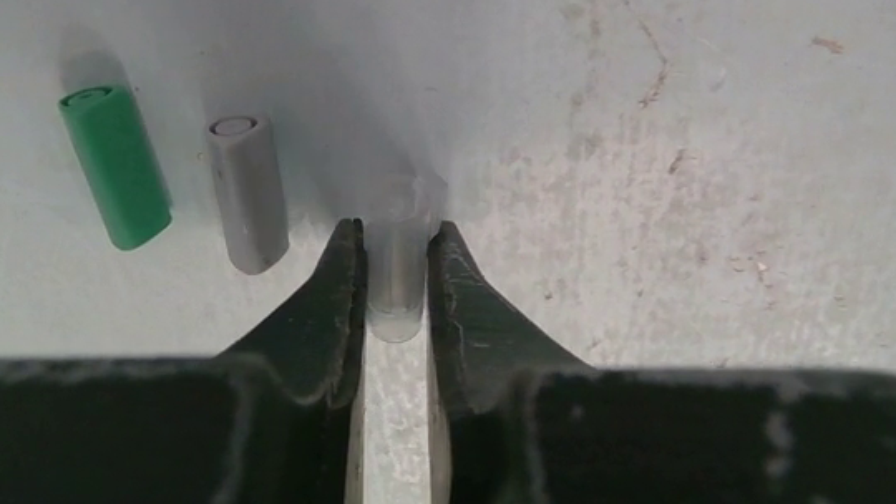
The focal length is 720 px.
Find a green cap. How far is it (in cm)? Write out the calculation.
Location: (115, 168)
Opposite edges: (91, 89), (148, 241)
Span in the image = √((148 − 91)² + (241 − 89)²) = 162 px
Physical span ≈ 3.2 cm
Depth = focal length × physical span ÷ span in the image = 720 × 3.2 ÷ 162 = 14.2 cm
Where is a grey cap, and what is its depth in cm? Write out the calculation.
Location: (251, 193)
Opposite edges: (236, 116), (263, 270)
Span in the image = √((263 − 236)² + (270 − 116)²) = 156 px
Physical span ≈ 3.2 cm
Depth = focal length × physical span ÷ span in the image = 720 × 3.2 ÷ 156 = 14.8 cm
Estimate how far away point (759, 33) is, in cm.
14.0
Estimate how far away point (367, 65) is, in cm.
13.7
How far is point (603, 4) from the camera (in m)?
0.135
